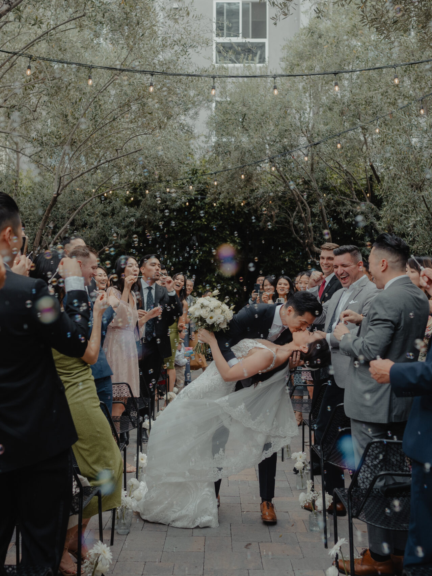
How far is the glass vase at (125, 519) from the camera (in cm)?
449.6
